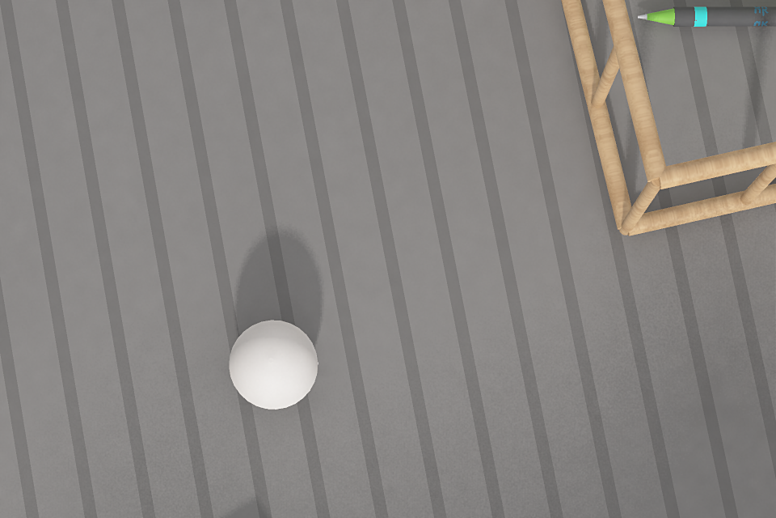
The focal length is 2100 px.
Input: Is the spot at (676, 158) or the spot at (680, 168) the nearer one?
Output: the spot at (680, 168)
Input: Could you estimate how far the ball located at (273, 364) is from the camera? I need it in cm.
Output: 81.1 cm
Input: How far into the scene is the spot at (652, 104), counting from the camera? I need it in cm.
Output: 86.2 cm
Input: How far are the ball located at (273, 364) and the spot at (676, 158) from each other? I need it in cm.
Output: 18.7 cm
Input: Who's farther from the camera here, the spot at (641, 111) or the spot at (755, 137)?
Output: the spot at (755, 137)
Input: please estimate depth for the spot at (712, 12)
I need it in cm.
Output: 85.9 cm
